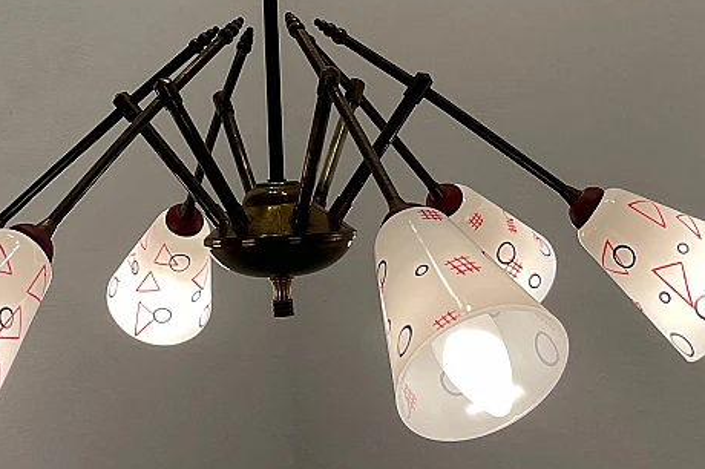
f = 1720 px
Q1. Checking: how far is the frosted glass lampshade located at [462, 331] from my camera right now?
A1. about 90.7 cm

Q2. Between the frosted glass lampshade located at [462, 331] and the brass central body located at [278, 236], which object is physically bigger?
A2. the frosted glass lampshade

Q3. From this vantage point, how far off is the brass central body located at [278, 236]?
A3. about 106.7 cm

